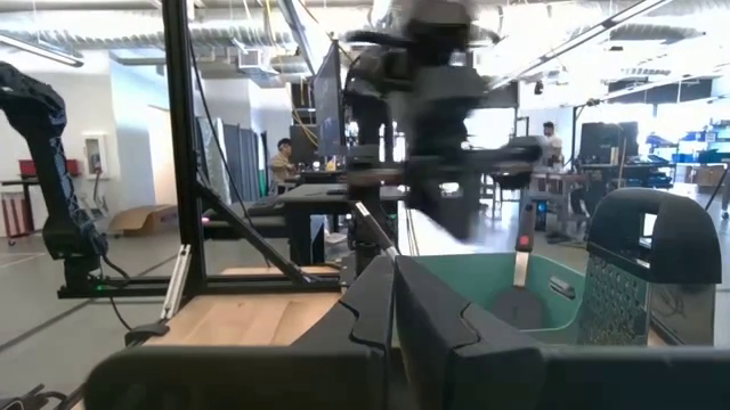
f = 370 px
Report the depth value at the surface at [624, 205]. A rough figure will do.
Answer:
About 37 cm
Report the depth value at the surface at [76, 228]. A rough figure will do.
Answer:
About 72 cm
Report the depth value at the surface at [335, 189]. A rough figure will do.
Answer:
About 141 cm
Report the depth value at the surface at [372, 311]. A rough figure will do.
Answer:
About 7 cm
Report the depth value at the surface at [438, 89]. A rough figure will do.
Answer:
About 30 cm
